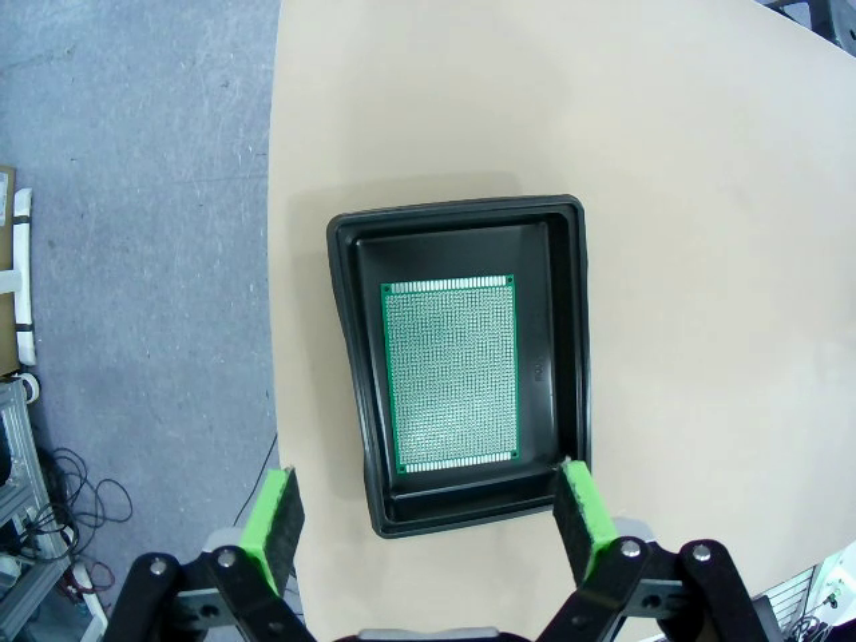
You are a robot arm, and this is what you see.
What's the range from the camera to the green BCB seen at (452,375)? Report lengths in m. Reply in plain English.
It's 0.288 metres away.
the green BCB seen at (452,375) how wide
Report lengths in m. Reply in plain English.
About 0.078 metres.
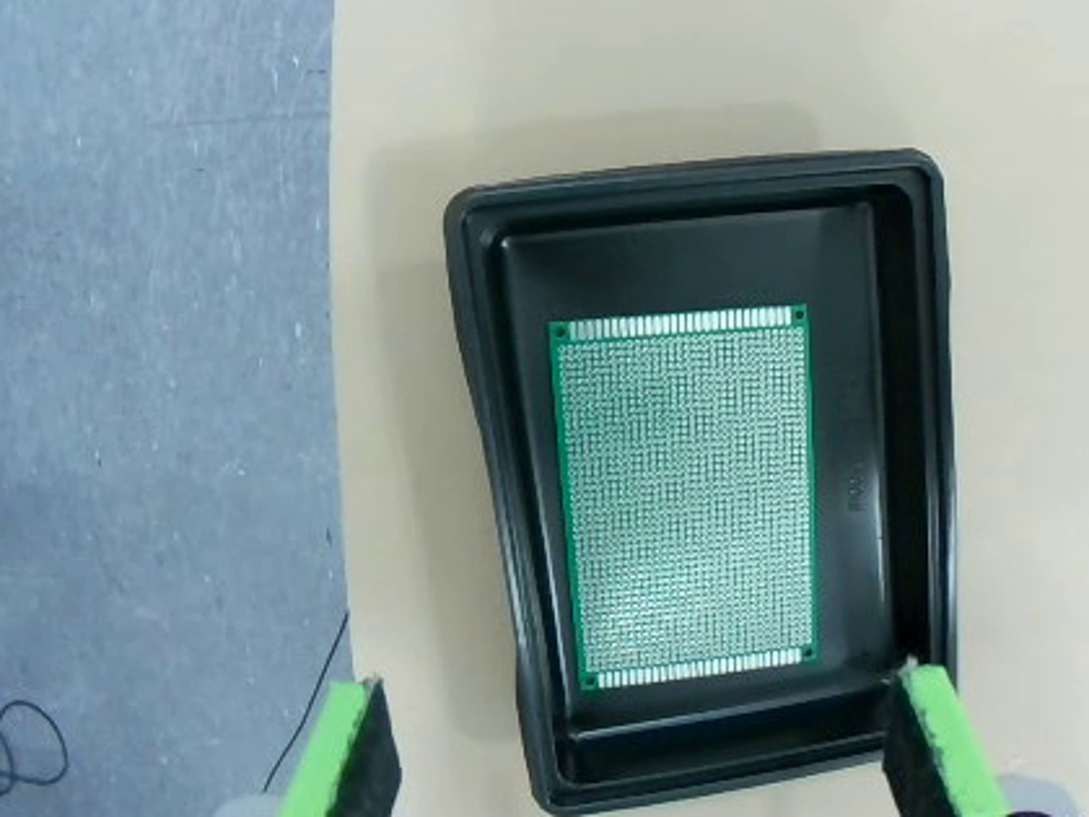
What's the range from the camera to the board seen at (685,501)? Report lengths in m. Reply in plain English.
It's 0.287 metres away.
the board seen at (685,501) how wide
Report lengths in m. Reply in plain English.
About 0.078 metres.
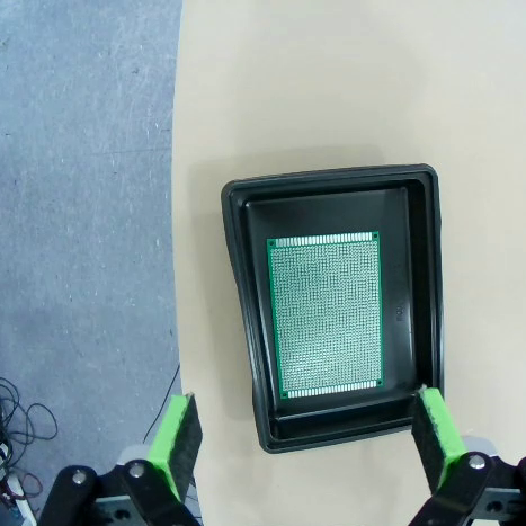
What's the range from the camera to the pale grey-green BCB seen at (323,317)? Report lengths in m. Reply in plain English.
It's 0.287 metres away.
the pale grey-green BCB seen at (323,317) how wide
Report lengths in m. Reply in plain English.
About 0.078 metres.
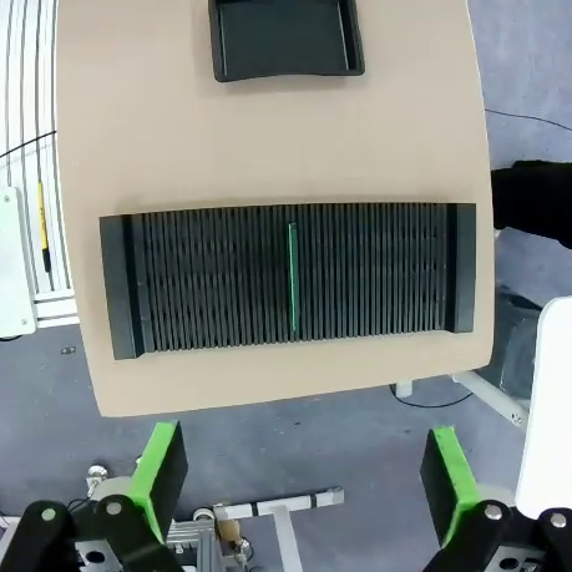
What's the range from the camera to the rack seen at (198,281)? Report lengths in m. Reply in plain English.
It's 0.547 metres away.
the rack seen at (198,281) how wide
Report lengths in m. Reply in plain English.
About 0.176 metres.
